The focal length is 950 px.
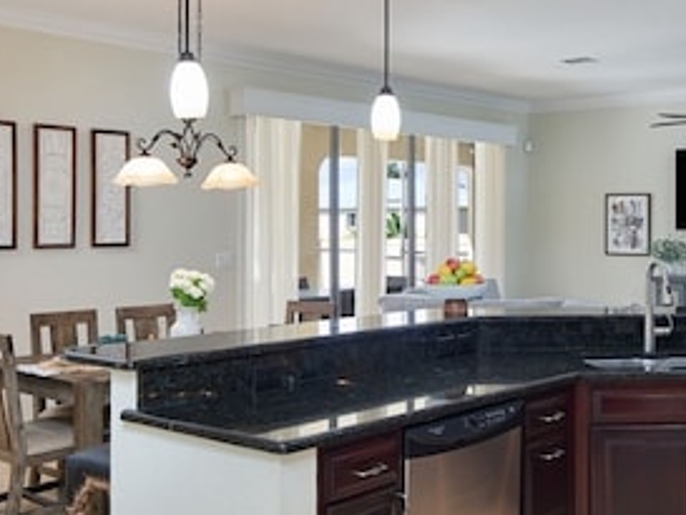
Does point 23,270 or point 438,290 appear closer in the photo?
point 438,290

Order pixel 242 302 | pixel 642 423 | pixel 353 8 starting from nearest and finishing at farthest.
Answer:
1. pixel 642 423
2. pixel 353 8
3. pixel 242 302

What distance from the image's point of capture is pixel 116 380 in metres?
2.82

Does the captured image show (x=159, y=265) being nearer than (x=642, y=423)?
No

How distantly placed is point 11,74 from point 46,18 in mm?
424

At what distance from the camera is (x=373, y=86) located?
27.5ft

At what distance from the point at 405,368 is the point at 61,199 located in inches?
134

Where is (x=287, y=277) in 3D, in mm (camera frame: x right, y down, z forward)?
(-436, 156, 7680)

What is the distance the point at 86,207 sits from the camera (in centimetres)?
638

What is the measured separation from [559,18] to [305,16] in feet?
5.45

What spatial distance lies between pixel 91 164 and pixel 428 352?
3428mm

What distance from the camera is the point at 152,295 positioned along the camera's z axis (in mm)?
6798

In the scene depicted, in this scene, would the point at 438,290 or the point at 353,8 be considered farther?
the point at 353,8

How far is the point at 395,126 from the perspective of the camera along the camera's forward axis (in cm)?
397

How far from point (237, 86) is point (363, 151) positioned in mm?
1611

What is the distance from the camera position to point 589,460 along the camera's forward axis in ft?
11.4

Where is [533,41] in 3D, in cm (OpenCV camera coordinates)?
(141, -159, 685)

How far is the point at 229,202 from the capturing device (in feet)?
23.6

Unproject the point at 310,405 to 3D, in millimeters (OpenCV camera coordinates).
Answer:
(-97, 451, 2932)

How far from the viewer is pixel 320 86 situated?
7.92 metres

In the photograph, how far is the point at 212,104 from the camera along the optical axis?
7.06 meters

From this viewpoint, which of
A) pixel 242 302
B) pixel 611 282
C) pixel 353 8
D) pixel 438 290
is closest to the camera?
pixel 438 290

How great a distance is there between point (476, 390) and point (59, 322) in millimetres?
2926
